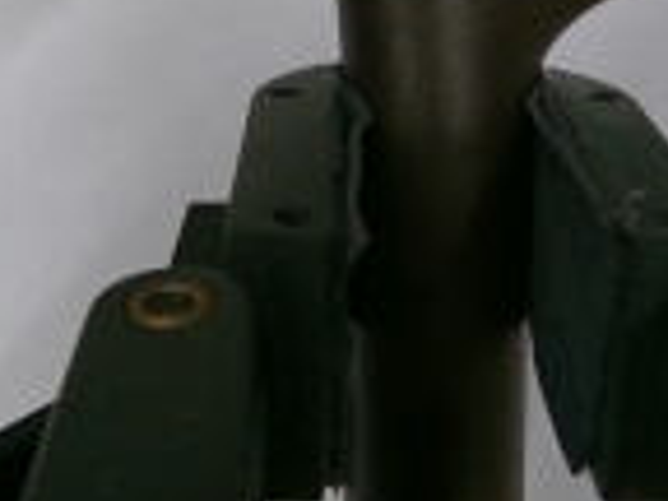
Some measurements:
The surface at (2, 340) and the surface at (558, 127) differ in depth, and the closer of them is the surface at (558, 127).
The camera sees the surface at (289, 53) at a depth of seven inches.
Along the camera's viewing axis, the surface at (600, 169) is three inches out.
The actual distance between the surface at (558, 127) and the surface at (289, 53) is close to four inches.
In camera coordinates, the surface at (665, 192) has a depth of three inches.
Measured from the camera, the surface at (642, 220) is three inches away.
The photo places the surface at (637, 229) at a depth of three inches.
